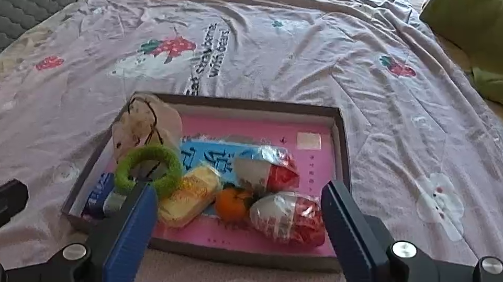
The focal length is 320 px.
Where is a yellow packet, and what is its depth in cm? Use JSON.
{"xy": [199, 187], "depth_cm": 32.8}
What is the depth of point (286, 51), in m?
0.602
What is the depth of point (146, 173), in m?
0.361
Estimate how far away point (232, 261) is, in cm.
27.7
